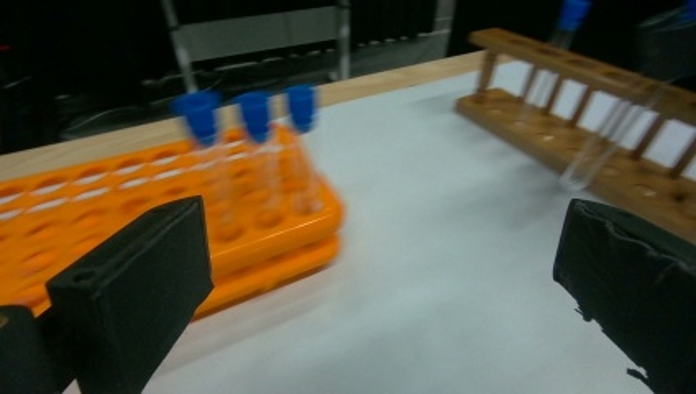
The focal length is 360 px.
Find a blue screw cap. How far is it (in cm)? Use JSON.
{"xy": [251, 102], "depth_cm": 15.5}
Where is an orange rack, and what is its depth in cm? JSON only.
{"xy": [68, 206], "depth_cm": 20.7}
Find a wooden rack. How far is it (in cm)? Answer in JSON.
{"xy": [645, 187], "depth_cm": 27.8}
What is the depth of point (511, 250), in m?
0.25
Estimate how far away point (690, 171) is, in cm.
31.6
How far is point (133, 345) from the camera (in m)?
0.06
